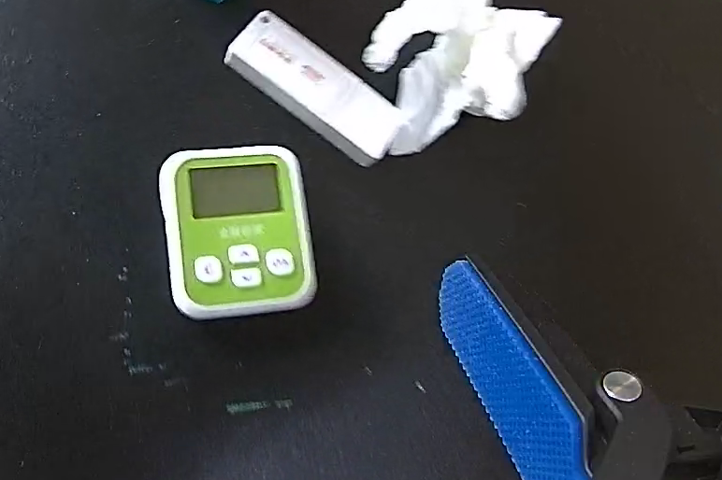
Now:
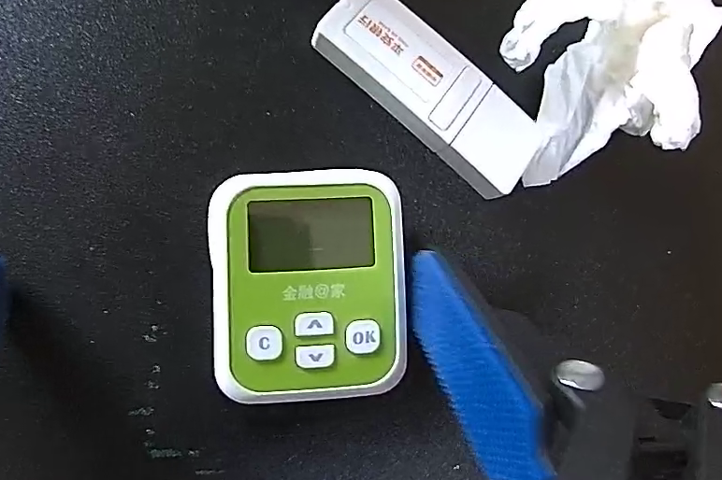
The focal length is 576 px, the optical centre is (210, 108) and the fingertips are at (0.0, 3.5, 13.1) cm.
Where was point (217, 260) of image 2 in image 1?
[168, 212]
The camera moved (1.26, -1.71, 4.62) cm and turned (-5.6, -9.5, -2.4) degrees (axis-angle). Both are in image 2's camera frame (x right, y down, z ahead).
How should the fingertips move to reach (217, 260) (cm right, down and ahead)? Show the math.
In image 1: (168, 212)
Lens distortion: small
Corrected for the turn = (168, 212) rotated by (5.6, 9.5, 2.4) degrees = (261, 155)
Shift in y = 155 - 260 = -105 px
Pixels from centre = 155 - 108 = 47 px
Depth = (focal length × move down - pixels from centre × move ahead) / shift = (576 × (-1.71) - 47 × 4.62) / (-105) = (-984.96 - 217.14) / (-105) = -1202.1 / (-105) = 11.4 cm
Right of the camera = (x - centre x) × depth / focal length = (217 - 210) × 11.4 / 576 = 0.1 cm
Down from the camera = (y - centre y) × depth / focal length = (260 - 108) × 11.4 / 576 = 3.0 cm
From the fingertips = (right, down, depth) - fingertips = (0.1, 3.0, 11.4) - (0.0, 3.5, 13.1) = (0.1, -0.5, -1.7) cm
If I closed now, would that point be between the fingertips? yes
